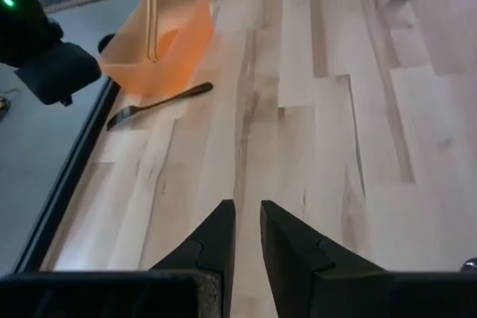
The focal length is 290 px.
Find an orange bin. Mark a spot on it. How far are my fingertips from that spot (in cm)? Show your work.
Where the fingertips would meet: at (248, 211), depth: about 11.0 cm
Orange bin: at (151, 49), depth: about 48.3 cm
Ahead = object depth - fingertip depth = 48.3 - 11.0 = 37.3 cm
Right of the fingertips: about -12.9 cm
Down from the fingertips: about -21.0 cm
Total distance = sqrt(ahead^2 + right^2 + down^2) = sqrt(37.3^2 + (-12.9)^2 + (-21.0)^2) = 44.7 cm
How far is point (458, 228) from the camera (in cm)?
23.2
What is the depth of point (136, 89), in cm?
44.7
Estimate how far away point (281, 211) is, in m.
0.094
